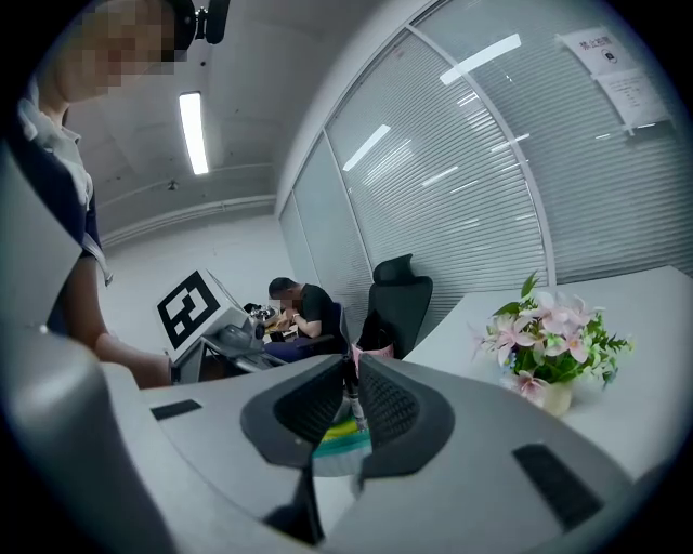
What depth would a depth sensor at the camera report for pixel (414, 206), in millimetres? Roughly is fine. Digits only.
866
Which of pixel (474, 274) and pixel (274, 225) is the camera farther from?
pixel (274, 225)
Please give distance of pixel (238, 268) from pixel (286, 153). In millimetres, please. Roughly is fine. Digits only.
2111
is pixel (286, 153) nearer to camera compared to pixel (238, 268)
(yes/no)
Yes
What is the direct line distance between pixel (417, 330) and pixel (414, 206), in millimetres? Roughly is fine. Digits only.
678
how far is pixel (274, 225) from pixel (437, 242) in real life
In millimetres, please. Roughly is fine. Digits only.
3112
